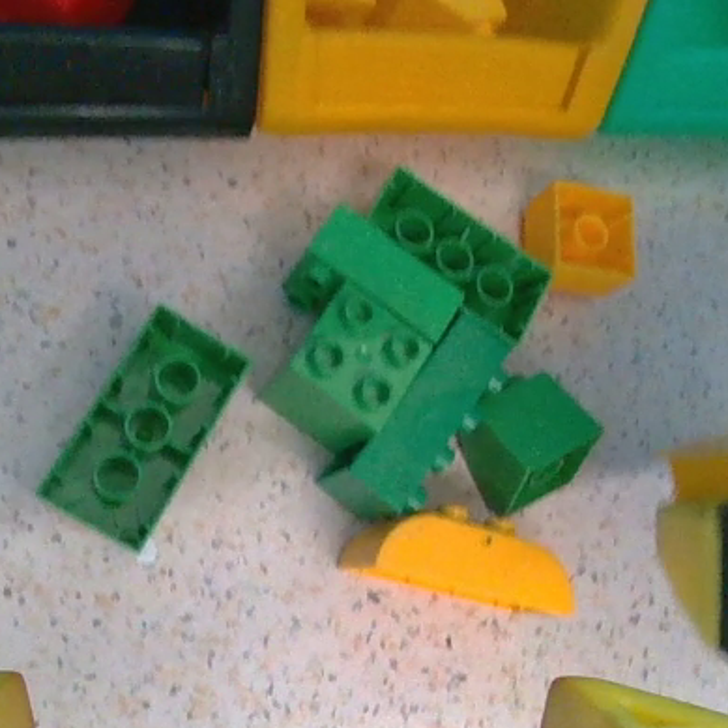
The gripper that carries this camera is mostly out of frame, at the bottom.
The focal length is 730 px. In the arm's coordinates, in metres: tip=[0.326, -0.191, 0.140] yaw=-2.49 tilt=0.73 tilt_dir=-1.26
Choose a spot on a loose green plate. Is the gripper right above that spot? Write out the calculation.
Loose green plate: at (146, 427)
Where the gripper would land: (165, 652)
Gap right in the picture ≈ -0.009 m
Gap up in the picture ≈ 0.062 m
Picture right, in the arm's axes = (cos(yaw), sin(yaw)) = (cos(-2.49), sin(-2.49)) = (-0.795, -0.606)
Picture up, in the arm's axes = (-sin(yaw), cos(yaw)) = (0.606, -0.795)
Move = gap right · picture right + gap up · picture up = -0.009 · (-0.795, -0.606) + 0.062 · (0.606, -0.795) = (0.045, -0.044) m
New position = tip + move = (0.326, -0.191) + (0.045, -0.044) = (0.371, -0.235) m
Length of the move = √(0.045² + (-0.044)²) = 0.063 m
Lined up (within 0.02 m)? 0.063 ≥ 0.02, so no
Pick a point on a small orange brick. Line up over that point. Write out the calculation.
Small orange brick: at (579, 232)
Where the gripper would land: (165, 652)
Gap right in the picture ≈ 0.139 m
Gap up in the picture ≈ 0.142 m
Picture right, in the arm's axes = (cos(yaw), sin(yaw)) = (cos(-2.49), sin(-2.49)) = (-0.795, -0.606)
Picture up, in the arm's axes = (-sin(yaw), cos(yaw)) = (0.606, -0.795)
Move = gap right · picture right + gap up · picture up = 0.139 · (-0.795, -0.606) + 0.142 · (0.606, -0.795) = (-0.024, -0.197) m
New position = tip + move = (0.326, -0.191) + (-0.024, -0.197) = (0.302, -0.388) m
Length of the move = √((-0.024)² + (-0.197)²) = 0.198 m
Lined up before the move (within 0.02 m)? 0.198 ≥ 0.02, so no
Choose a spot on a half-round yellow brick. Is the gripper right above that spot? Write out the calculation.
Half-round yellow brick: at (463, 564)
Where the gripper would land: (165, 652)
Gap right in the picture ≈ 0.079 m
Gap up in the picture ≈ 0.025 m
Picture right, in the arm's axes = (cos(yaw), sin(yaw)) = (cos(-2.49), sin(-2.49)) = (-0.795, -0.606)
Picture up, in the arm's axes = (-sin(yaw), cos(yaw)) = (0.606, -0.795)
Move = gap right · picture right + gap up · picture up = 0.079 · (-0.795, -0.606) + 0.025 · (0.606, -0.795) = (-0.048, -0.068) m
New position = tip + move = (0.326, -0.191) + (-0.048, -0.068) = (0.278, -0.259) m
Length of the move = √((-0.048)² + (-0.068)²) = 0.083 m
Lined up (within 0.02 m)? 0.083 ≥ 0.02, so no
